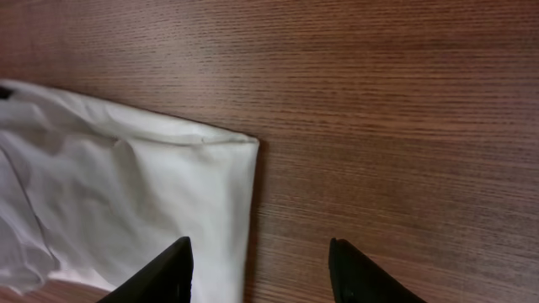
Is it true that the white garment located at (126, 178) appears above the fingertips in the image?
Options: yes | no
yes
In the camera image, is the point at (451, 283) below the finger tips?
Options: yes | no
yes
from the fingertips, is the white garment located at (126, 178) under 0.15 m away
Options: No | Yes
No
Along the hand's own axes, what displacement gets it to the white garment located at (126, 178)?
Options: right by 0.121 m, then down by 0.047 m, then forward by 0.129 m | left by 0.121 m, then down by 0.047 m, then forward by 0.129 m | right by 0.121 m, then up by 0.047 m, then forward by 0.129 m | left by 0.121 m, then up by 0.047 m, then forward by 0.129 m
left by 0.121 m, then down by 0.047 m, then forward by 0.129 m
